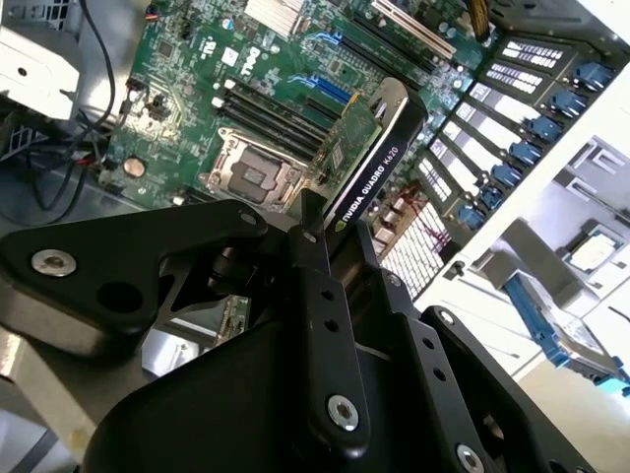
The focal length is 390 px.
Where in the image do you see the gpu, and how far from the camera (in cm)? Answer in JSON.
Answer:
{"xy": [380, 163], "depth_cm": 12.8}

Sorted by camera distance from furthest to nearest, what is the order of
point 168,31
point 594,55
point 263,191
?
point 263,191, point 168,31, point 594,55

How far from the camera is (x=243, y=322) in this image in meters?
0.112

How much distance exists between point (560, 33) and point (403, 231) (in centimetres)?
21.0

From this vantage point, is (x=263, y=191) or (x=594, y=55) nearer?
(x=594, y=55)

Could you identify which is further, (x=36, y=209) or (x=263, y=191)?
(x=263, y=191)

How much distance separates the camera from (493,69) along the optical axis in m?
0.348

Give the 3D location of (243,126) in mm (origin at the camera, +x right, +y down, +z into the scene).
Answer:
(-69, -108, 384)

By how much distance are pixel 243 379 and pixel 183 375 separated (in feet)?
0.036

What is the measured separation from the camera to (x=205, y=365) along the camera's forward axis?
2.77 inches

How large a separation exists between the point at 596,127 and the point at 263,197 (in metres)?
0.296

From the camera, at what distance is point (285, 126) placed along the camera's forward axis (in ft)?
1.262

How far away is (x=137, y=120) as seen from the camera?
0.379 m

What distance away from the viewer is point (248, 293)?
4.42 inches

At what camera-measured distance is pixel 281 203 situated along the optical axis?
1.402ft

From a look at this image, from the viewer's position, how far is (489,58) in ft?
1.171

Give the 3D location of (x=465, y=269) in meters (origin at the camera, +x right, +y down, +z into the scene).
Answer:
(0.117, 0.026, 0.300)

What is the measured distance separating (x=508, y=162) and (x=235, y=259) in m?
0.259
